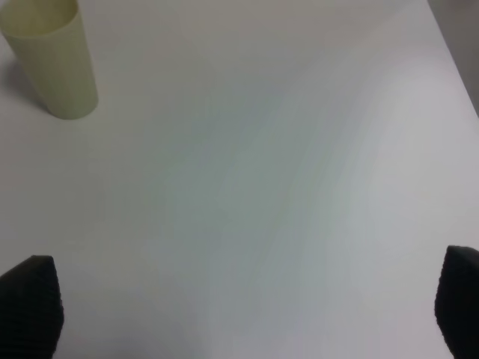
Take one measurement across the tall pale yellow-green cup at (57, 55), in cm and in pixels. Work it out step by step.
True span ≈ 5.9 cm
Edges: (20, 64), (88, 49)
Span in the image = √((88 - 20)² + (64 - 49)²) = 70 px
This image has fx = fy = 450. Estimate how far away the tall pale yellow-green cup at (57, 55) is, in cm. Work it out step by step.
Distance = focal length × true span / span in the image = 450 × 5.9 / 70 = 37.9 cm
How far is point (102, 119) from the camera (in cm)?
48.0
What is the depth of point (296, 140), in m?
0.484
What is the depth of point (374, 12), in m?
0.646
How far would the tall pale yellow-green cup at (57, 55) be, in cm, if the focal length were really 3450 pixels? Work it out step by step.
Distance = focal length × true span / span in the image = 3450 × 5.9 / 70 = 290.8 cm
